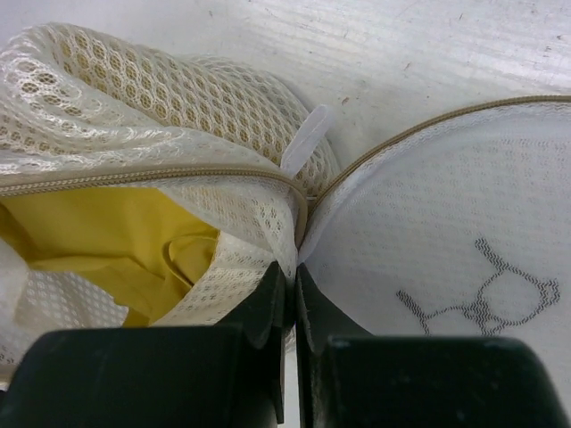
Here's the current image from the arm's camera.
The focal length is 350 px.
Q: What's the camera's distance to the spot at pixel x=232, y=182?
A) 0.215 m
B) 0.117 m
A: B) 0.117 m
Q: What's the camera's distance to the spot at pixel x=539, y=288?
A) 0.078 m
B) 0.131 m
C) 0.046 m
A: B) 0.131 m
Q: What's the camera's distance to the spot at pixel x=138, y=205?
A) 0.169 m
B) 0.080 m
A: A) 0.169 m
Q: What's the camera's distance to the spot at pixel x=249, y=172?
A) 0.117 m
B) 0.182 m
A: A) 0.117 m
